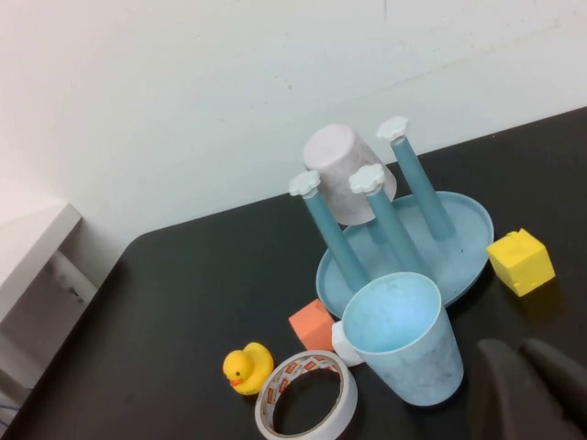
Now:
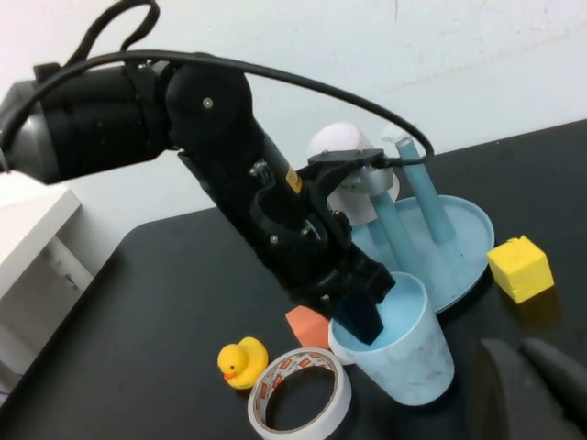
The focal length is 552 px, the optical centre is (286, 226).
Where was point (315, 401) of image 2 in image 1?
[321, 404]
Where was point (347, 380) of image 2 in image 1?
[353, 382]
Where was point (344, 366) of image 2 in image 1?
[349, 367]
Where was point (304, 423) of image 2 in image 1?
[311, 427]
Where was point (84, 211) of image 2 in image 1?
[86, 223]
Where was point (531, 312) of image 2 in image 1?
[534, 304]
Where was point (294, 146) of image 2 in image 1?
[290, 150]
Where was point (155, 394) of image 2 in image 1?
[163, 404]
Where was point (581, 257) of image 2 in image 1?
[581, 247]
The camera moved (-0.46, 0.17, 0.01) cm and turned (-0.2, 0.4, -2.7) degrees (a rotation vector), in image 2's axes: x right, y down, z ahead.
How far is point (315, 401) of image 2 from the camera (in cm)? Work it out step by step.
Match in image 1: (321, 404)
Lens distortion: small
With the camera's turn undone = (321, 404) rotated by (0.2, -0.4, 2.7) degrees = (309, 403)
Shift in x = 309 - 315 = -6 px, too small to triangulate
Depth ≈ 45.9 cm
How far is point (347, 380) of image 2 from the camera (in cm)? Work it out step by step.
Match in image 1: (353, 382)
Lens distortion: small
With the camera's turn undone = (353, 382) rotated by (0.2, -0.4, 2.7) degrees = (342, 383)
Shift in x = 342 - 347 = -5 px, too small to triangulate
Depth ≈ 44.6 cm
